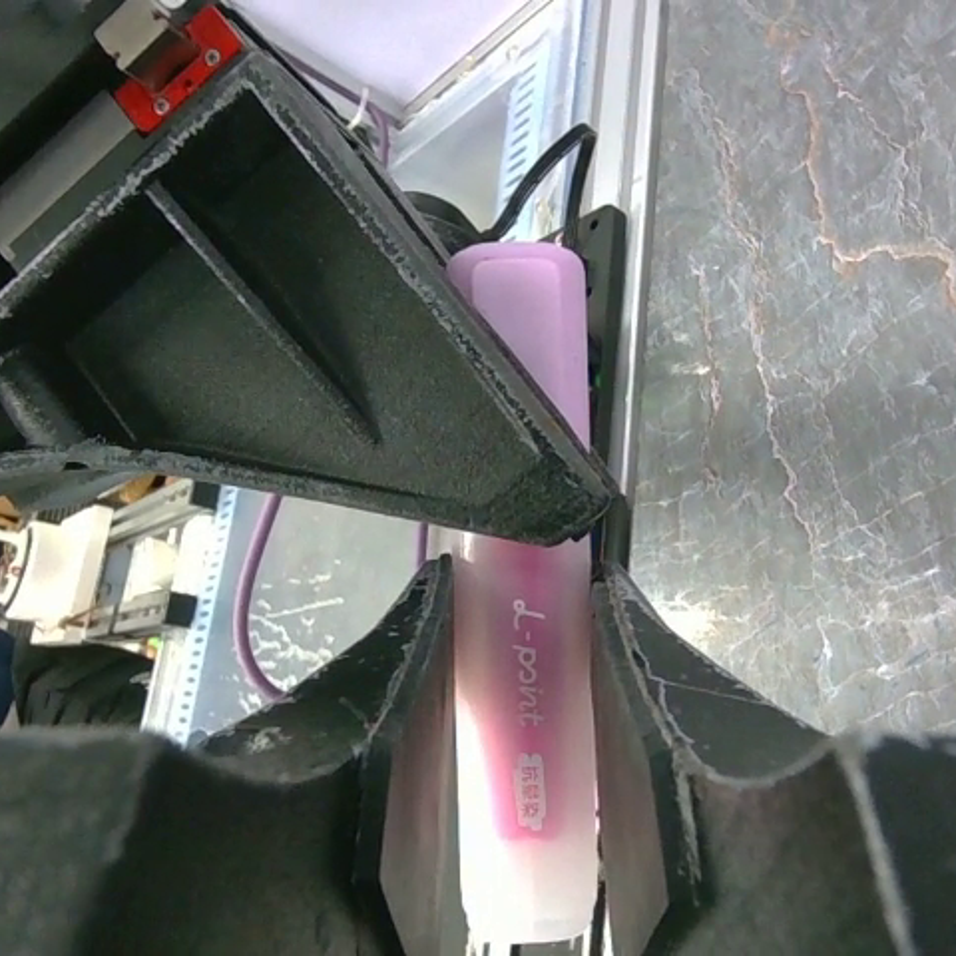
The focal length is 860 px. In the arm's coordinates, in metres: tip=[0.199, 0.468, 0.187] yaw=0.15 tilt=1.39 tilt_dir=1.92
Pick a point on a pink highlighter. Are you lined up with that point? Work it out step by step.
Pink highlighter: pixel (518, 606)
Spot straight below the gripper: (526, 577)
Offset right in the picture ≈ 0.001 m
Offset up in the picture ≈ -0.006 m
Picture right, in the arm's axes = (cos(yaw), sin(yaw)) = (cos(0.15), sin(0.15)) = (0.989, 0.149)
Picture up, in the arm's axes = (-sin(yaw), cos(yaw)) = (-0.149, 0.989)
Move = offset right × picture right + offset up × picture up = 0.001 × (0.989, 0.149) + (-0.006) × (-0.149, 0.989) = (0.002, -0.006) m
Goal = tip + move = (0.199, 0.468) + (0.002, -0.006) = (0.201, 0.462) m
Length of the move = √(0.002² + (-0.006)²) = 0.006 m
Lined up (within 0.02 m)? 0.006 < 0.02, so yes
